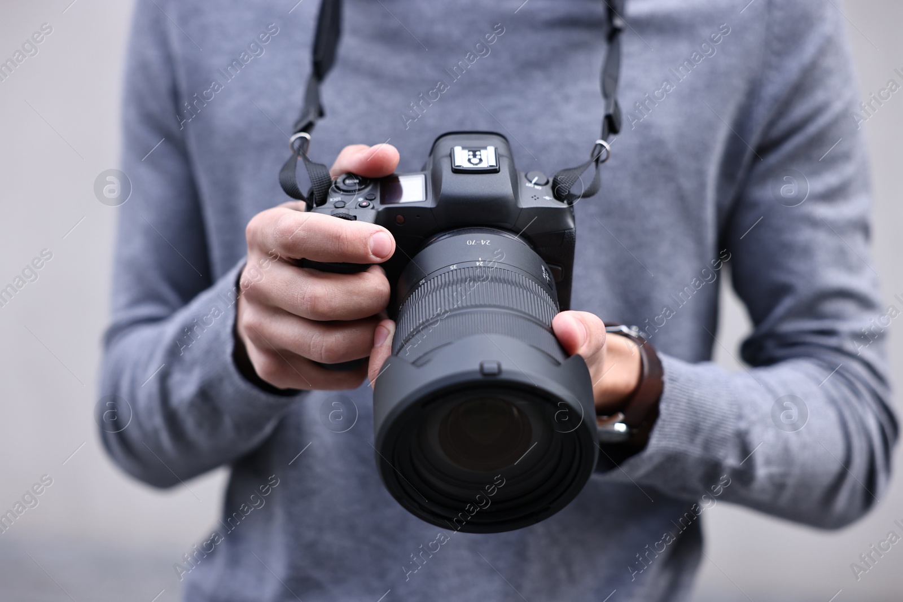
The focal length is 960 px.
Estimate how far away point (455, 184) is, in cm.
52.1
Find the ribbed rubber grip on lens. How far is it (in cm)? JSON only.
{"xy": [476, 311], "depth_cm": 45.0}
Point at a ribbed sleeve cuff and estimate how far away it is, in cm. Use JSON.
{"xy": [685, 427], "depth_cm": 59.1}
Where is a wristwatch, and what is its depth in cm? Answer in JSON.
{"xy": [639, 400], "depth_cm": 57.6}
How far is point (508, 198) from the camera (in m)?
0.52
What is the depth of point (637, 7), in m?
0.69
